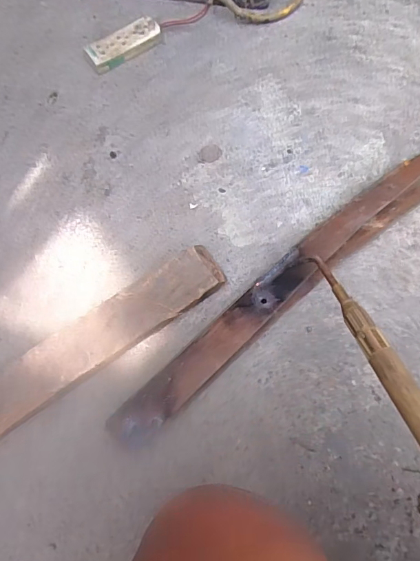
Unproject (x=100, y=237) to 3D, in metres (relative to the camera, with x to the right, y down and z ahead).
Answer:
(-0.165, -0.065, 0.639)

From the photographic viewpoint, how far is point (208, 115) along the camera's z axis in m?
0.712

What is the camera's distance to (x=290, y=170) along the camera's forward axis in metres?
0.682

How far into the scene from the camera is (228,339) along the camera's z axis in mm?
542

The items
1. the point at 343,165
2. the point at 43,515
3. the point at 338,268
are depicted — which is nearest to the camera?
the point at 43,515

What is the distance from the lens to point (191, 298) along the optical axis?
0.570m

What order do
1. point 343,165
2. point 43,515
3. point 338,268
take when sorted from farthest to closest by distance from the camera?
point 343,165 → point 338,268 → point 43,515

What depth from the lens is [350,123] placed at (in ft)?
2.343

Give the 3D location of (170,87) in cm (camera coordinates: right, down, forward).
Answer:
(-6.8, -33.3, 72.9)

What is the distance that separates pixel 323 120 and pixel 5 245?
0.551 metres

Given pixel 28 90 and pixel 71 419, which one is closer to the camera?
pixel 71 419

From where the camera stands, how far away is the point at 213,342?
538 mm

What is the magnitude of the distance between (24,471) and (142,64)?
66.6cm

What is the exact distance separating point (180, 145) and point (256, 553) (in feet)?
2.009

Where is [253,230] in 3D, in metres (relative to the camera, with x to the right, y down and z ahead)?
(0.067, -0.077, 0.646)

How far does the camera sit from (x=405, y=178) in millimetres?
624

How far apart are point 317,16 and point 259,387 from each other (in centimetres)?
68.6

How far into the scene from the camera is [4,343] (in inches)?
22.96

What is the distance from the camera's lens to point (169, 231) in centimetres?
64.3

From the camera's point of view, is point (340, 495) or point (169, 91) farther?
point (169, 91)

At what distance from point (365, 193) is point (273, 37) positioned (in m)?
0.361

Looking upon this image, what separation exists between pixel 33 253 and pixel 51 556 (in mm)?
394

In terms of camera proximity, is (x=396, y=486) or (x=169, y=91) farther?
(x=169, y=91)
